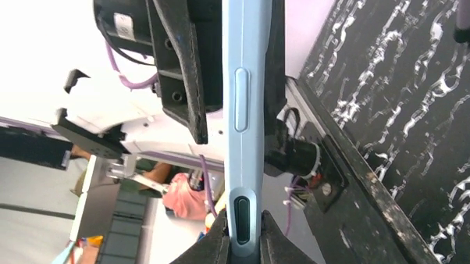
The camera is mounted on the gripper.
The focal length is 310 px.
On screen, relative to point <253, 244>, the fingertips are higher.
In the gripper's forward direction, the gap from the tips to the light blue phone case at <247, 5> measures 0.6 centimetres.
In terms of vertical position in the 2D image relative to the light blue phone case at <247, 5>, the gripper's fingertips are further down.
